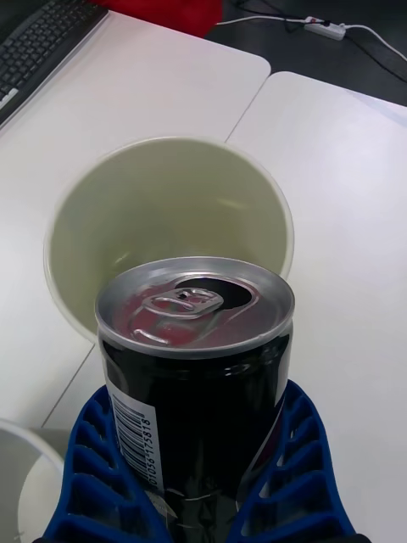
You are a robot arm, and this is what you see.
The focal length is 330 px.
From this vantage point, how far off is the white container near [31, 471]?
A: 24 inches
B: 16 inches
B

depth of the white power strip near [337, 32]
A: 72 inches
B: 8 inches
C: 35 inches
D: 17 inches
A

